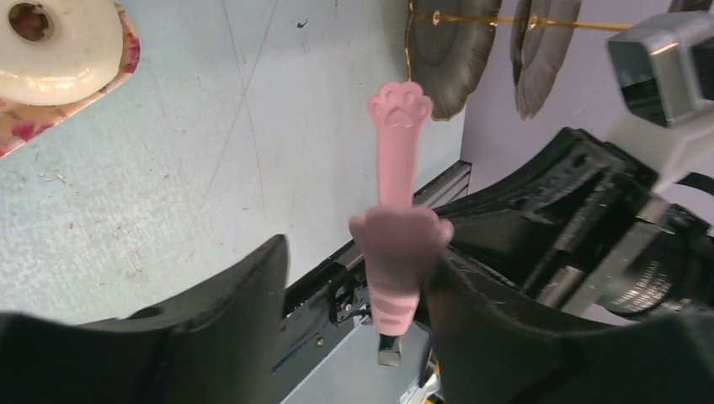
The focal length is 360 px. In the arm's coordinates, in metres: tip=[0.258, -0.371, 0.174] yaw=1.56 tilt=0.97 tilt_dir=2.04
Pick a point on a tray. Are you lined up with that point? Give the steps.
Tray: at (25, 119)
Where the gripper would land, going straight down: (353, 245)
Error right in the picture ~ -0.058 m
Error up in the picture ~ 0.040 m
Picture right, in the arm's axes = (cos(yaw), sin(yaw)) = (cos(1.56), sin(1.56)) = (0.011, 1.000)
Picture up, in the arm's axes = (-sin(yaw), cos(yaw)) = (-1.000, 0.011)
Move = error right * picture right + error up * picture up = -0.058 * (0.011, 1.000) + 0.040 * (-1.000, 0.011) = (-0.041, -0.058) m
Goal = tip + move = (0.258, -0.371) + (-0.041, -0.058) = (0.217, -0.429) m
Length of the move = sqrt((-0.041)**2 + (-0.058)**2) = 0.071 m
Lined up (within 0.02 m)? 0.071 >= 0.02, so no
